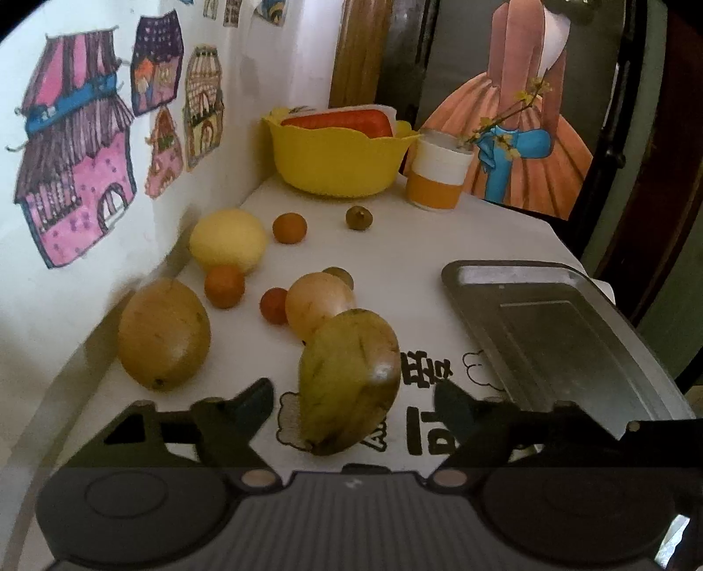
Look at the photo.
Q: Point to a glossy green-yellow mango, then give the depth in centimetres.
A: (349, 380), 14 centimeters
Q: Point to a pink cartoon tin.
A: I can't answer that: there isn't a pink cartoon tin in the photo.
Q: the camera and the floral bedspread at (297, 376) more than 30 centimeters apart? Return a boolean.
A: This photo doesn't show any floral bedspread.
